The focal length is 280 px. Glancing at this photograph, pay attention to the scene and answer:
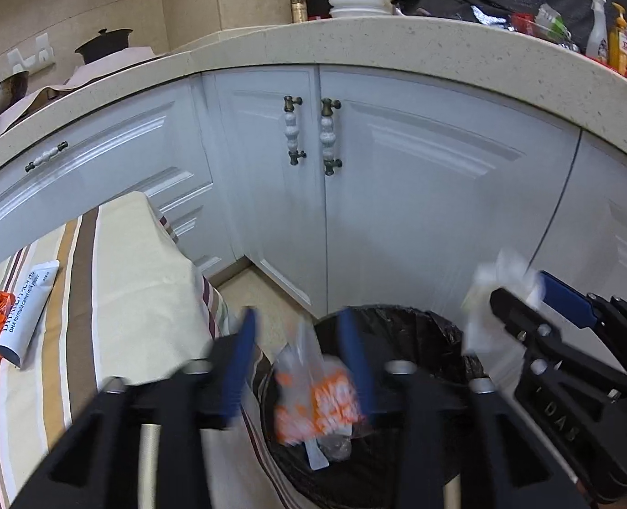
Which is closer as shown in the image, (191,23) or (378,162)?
(378,162)

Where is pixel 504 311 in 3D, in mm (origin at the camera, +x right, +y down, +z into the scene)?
(105, 32, 127)

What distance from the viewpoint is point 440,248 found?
0.35 metres

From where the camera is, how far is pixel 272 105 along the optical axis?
0.44 m

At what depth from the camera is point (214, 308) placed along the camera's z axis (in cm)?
24.5

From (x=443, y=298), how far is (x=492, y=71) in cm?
31.8

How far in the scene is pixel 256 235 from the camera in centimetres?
80.1

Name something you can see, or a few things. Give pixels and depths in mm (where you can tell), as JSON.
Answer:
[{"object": "white tube", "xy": [27, 310]}, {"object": "striped tablecloth", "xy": [116, 279], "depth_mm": 199}, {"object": "black-lined trash bin", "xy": [395, 312], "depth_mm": 365}, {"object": "speckled countertop", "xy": [390, 37], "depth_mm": 211}]

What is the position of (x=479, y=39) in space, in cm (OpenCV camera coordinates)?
(14.4, -17.8, 15.2)

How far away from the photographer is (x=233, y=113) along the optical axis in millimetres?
540

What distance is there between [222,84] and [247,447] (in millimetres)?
633

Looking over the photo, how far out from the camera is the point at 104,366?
0.14 meters

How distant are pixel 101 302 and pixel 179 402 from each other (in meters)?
0.18

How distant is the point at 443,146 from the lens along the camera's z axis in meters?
0.27

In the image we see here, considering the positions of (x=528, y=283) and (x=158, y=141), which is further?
(x=158, y=141)

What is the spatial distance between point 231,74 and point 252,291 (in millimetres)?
688

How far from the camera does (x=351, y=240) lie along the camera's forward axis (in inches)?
19.14

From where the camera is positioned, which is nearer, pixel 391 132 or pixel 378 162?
pixel 391 132
